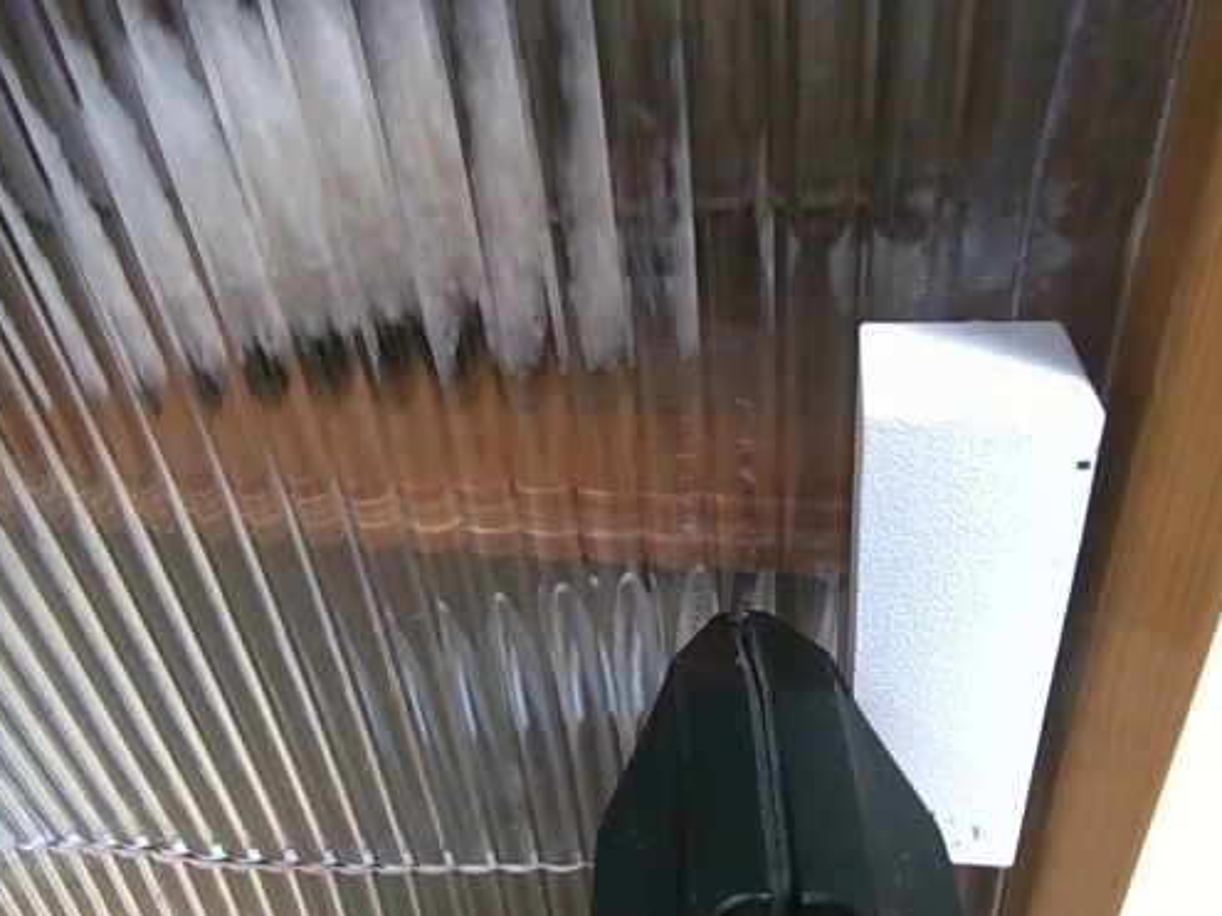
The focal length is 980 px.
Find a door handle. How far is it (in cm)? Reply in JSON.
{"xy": [971, 581], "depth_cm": 8.4}
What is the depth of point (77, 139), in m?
0.087
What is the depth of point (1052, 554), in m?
0.082
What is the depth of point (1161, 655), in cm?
9.2
